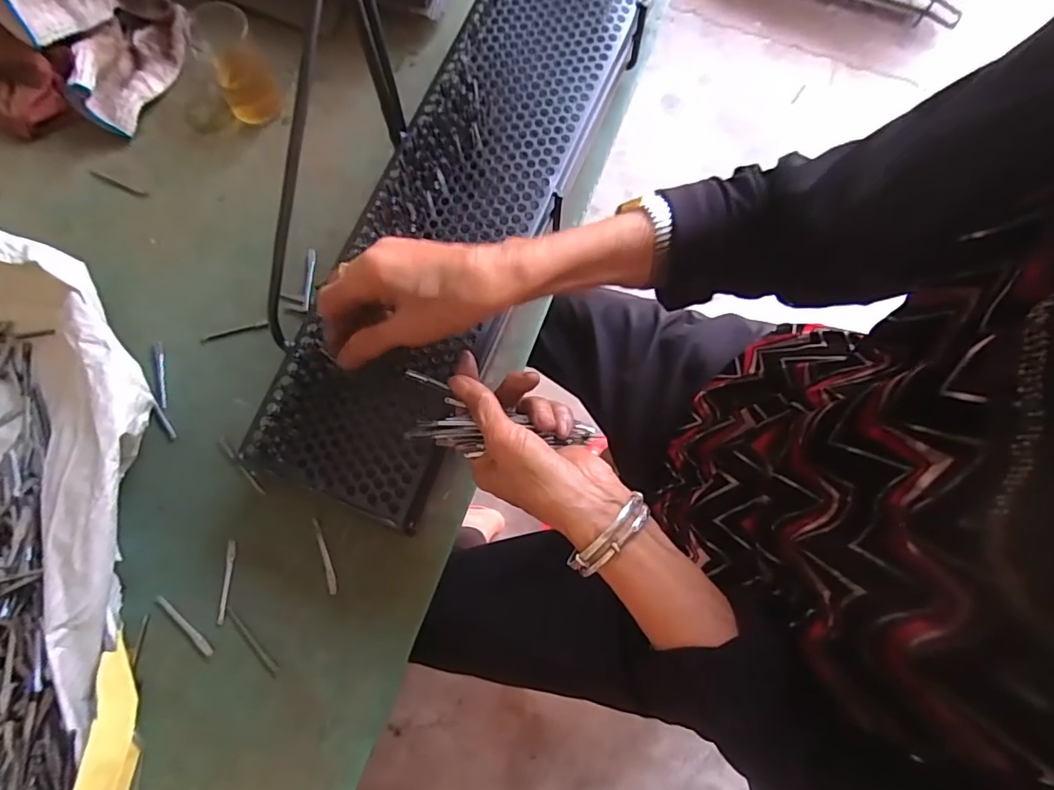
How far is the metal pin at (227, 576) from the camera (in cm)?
44.1
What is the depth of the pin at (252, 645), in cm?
42.8
